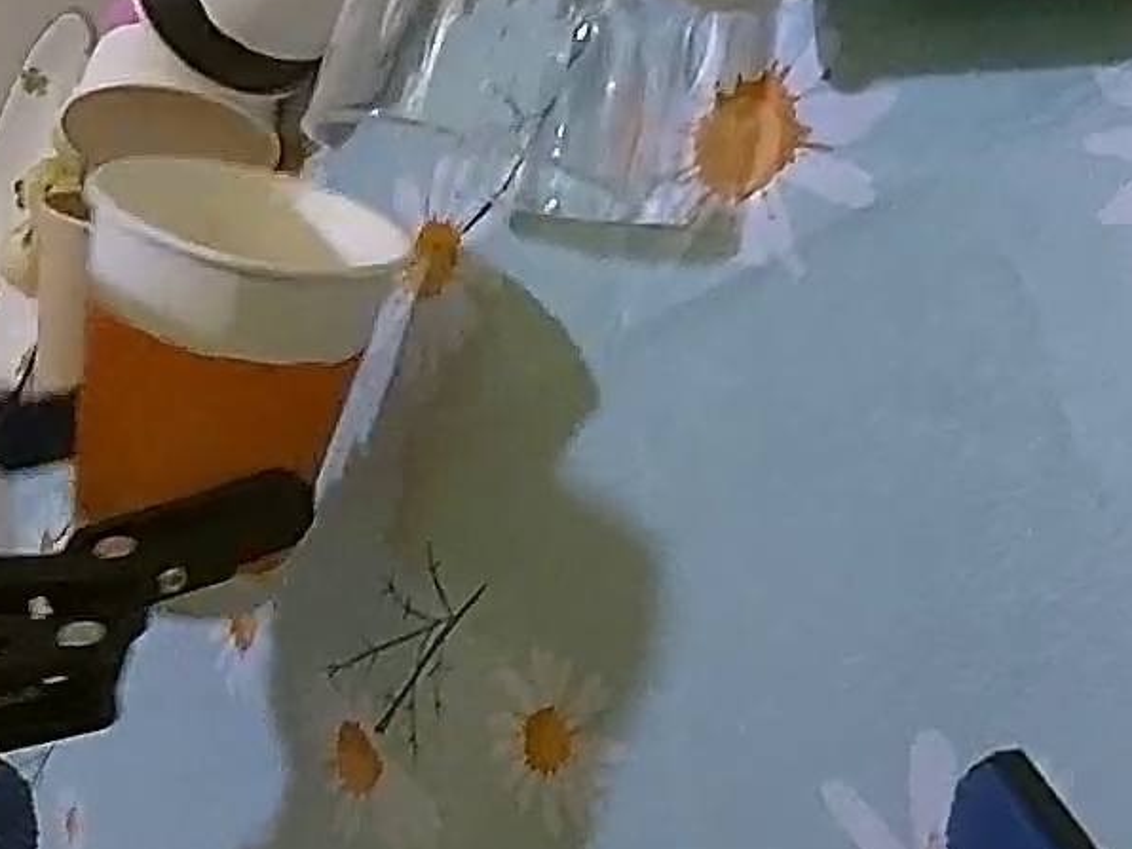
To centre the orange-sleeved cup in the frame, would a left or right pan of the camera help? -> left
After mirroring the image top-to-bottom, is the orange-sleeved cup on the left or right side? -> left
